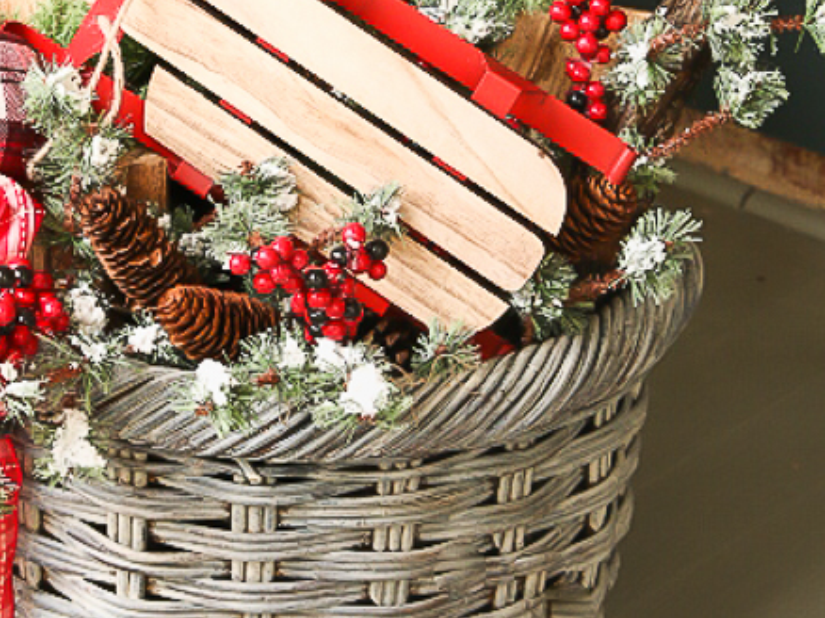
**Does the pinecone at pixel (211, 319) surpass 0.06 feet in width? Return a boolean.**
true

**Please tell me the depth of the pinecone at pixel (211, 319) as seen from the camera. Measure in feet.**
approximately 5.8 feet

